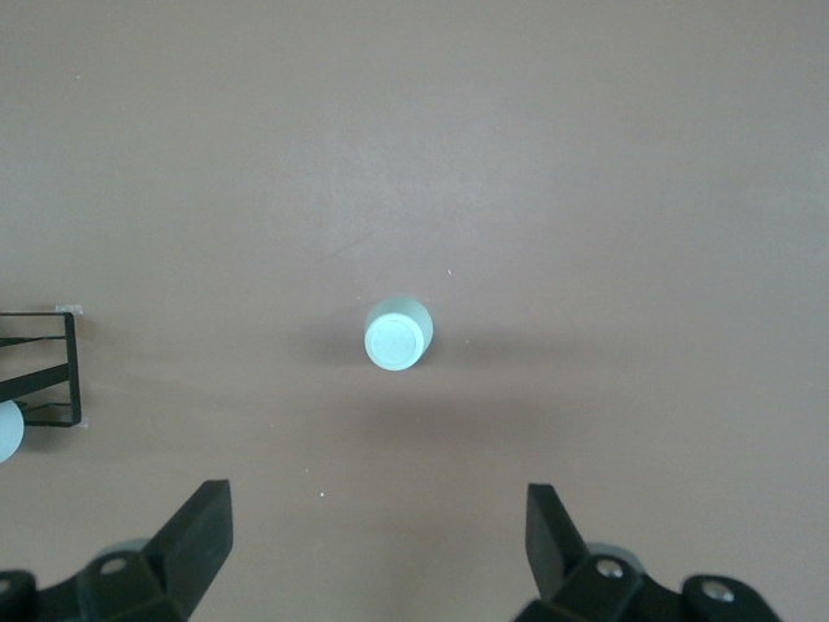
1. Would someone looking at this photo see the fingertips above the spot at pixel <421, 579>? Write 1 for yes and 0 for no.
1
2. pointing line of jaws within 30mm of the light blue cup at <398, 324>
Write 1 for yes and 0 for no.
1
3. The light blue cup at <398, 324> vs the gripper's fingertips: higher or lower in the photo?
higher
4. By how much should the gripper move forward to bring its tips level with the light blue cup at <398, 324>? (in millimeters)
311mm
